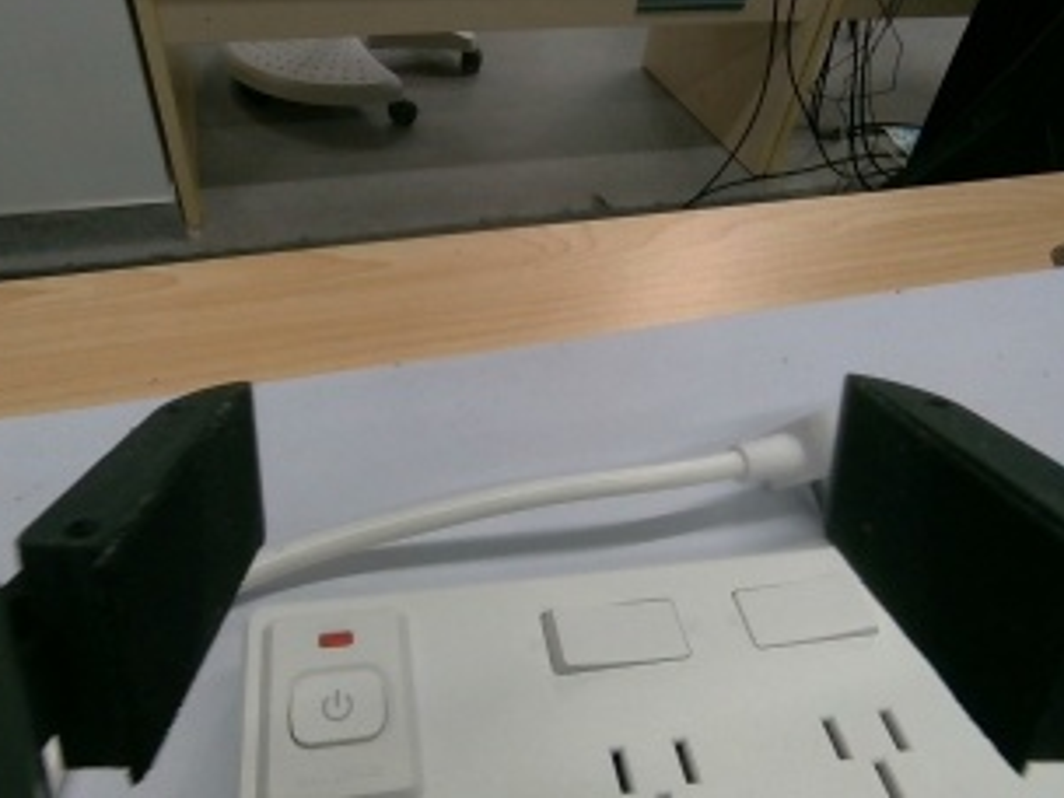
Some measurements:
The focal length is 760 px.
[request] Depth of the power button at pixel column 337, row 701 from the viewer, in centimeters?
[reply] 14.5 centimeters
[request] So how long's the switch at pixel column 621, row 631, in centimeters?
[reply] 3.0 centimeters
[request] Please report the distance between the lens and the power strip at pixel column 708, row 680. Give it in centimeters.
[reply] 15.6 centimeters
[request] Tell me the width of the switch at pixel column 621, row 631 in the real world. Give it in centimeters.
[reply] 1.2 centimeters
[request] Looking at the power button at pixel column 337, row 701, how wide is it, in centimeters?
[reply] 1.8 centimeters
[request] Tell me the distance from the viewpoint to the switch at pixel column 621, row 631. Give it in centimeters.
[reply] 16.1 centimeters
